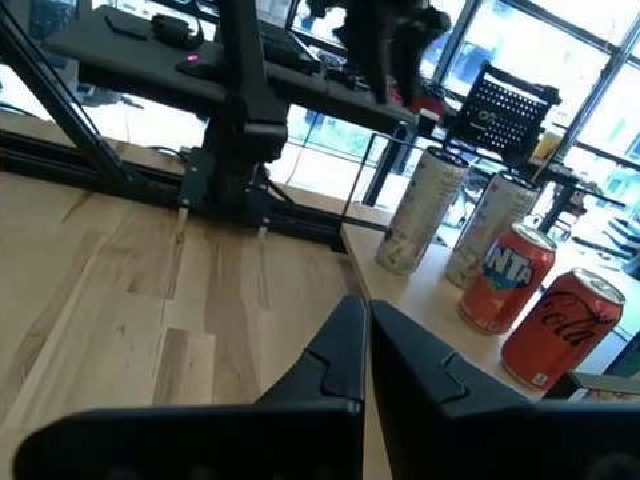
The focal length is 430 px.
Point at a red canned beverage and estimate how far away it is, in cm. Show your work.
Pixel: (576, 312)
Edge pixels: (521, 378), (603, 280)
Size in the image = √((603 − 521)² + (378 − 280)²) = 128 px
True size ≈ 12.4 cm
Depth = focal length × true size / size in the image = 430 × 12.4 / 128 = 41.7 cm
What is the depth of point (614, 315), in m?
0.386
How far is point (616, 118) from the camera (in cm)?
405.5
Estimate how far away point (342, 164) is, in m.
3.490
